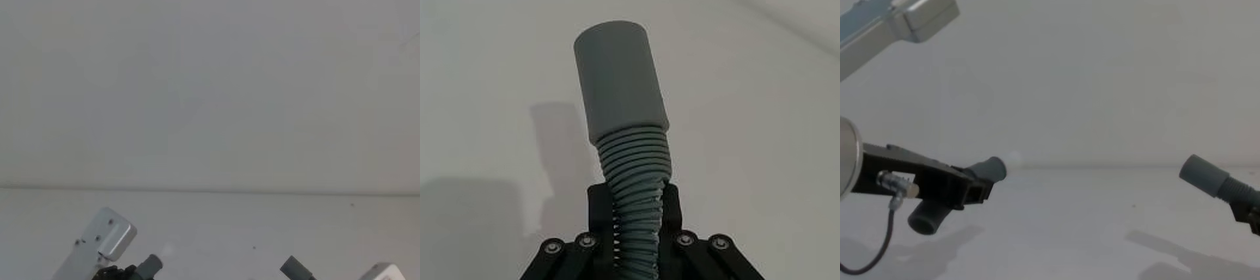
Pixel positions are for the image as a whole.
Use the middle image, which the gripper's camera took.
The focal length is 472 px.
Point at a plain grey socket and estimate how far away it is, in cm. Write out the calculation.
Location: (624, 84)
Edge pixels: (581, 88), (656, 72)
Size in the image = √((656 - 581)² + (88 - 72)²) = 77 px
Physical size ≈ 2.9 cm
Distance = focal length · physical size / size in the image = 472 · 2.9 / 77 = 17.8 cm
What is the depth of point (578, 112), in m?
0.319
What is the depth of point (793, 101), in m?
0.405
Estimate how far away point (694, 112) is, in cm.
36.5
